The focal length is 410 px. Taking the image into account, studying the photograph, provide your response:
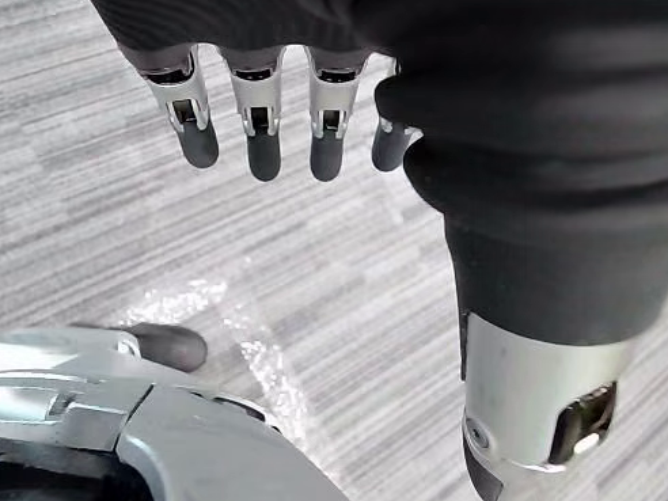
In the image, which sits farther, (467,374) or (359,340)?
(359,340)

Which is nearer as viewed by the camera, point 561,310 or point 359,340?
point 561,310

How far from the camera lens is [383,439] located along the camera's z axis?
0.617 metres

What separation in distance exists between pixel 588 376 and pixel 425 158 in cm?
4.8

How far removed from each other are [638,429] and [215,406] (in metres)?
0.926

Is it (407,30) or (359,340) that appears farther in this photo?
(359,340)

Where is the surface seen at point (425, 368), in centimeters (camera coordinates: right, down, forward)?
(14.5, 18.9, 65.5)

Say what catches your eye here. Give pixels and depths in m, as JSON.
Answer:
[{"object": "grey carpet", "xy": [10, 183], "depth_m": 0.496}]

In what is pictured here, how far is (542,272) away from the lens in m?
0.065

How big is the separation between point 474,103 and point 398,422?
64.4cm

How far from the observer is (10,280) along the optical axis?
0.482 meters

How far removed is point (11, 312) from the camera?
18.78 inches

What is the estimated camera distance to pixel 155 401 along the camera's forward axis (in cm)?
15.4

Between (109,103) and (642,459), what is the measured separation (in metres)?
1.087

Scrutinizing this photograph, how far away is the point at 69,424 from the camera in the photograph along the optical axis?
138mm

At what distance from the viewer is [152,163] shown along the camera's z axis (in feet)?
1.815

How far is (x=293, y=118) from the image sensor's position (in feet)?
2.064

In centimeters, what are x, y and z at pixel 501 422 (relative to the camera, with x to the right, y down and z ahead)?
(3.4, 3.5, 8.4)
